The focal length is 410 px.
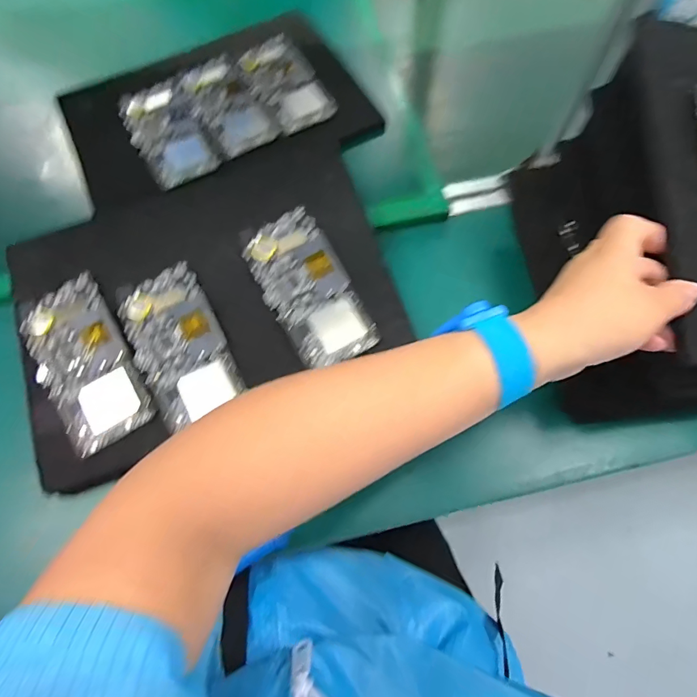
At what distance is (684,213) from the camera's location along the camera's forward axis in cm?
27.7

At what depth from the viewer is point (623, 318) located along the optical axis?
22.9 centimetres

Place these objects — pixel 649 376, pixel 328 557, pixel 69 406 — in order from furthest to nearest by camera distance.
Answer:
1. pixel 328 557
2. pixel 69 406
3. pixel 649 376

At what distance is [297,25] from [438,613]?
0.679 metres

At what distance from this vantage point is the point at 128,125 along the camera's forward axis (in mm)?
477

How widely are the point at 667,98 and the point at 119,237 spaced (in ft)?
1.555

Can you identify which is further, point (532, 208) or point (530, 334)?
point (532, 208)

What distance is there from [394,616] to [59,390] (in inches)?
13.86

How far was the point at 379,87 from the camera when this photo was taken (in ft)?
1.790

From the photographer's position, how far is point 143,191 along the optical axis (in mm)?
450

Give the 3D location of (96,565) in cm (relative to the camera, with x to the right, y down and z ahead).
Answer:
(-10.7, 9.2, 17.5)

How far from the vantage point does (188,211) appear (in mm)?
429

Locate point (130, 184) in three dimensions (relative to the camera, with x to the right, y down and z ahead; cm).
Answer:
(-23.9, -18.0, 45.2)

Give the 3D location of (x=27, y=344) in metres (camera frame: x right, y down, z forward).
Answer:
(-0.292, -0.003, 0.375)

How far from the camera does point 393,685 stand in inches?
9.19

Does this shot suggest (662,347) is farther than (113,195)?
No

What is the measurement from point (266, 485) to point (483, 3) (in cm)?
81.4

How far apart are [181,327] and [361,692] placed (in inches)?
11.92

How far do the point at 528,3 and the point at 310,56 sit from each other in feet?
1.375

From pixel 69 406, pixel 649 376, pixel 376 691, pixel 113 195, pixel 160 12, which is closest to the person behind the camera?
pixel 376 691

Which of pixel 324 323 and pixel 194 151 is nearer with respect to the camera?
pixel 324 323

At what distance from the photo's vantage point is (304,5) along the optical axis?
0.604m

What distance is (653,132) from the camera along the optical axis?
0.289 m
